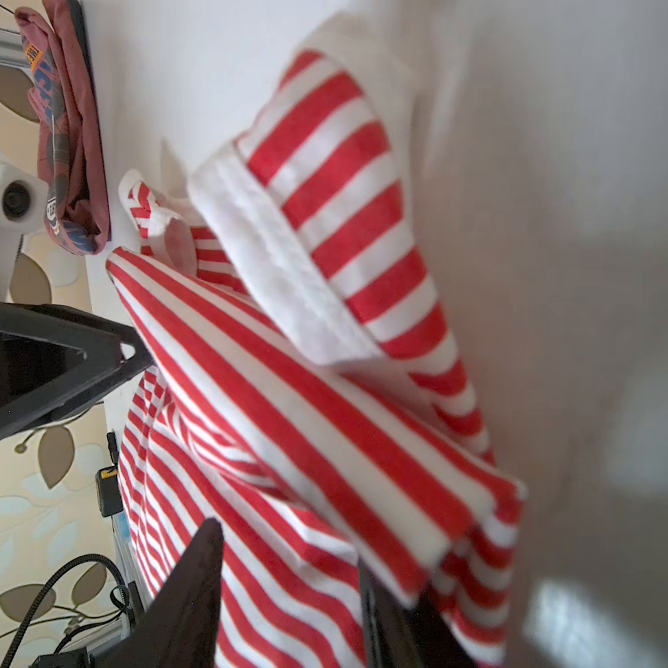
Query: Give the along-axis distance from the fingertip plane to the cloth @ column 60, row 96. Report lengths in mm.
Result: 347 mm.
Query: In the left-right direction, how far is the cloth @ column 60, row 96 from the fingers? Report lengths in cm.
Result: Left by 21.2 cm.
